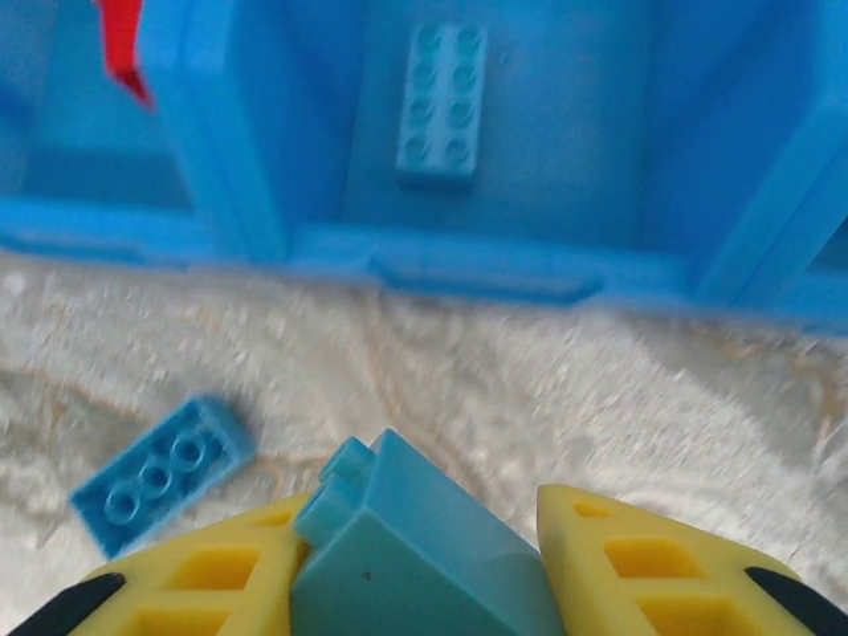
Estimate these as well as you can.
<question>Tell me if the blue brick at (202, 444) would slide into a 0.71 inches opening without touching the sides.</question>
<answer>no</answer>
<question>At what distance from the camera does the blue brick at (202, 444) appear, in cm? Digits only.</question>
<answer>19.7</answer>
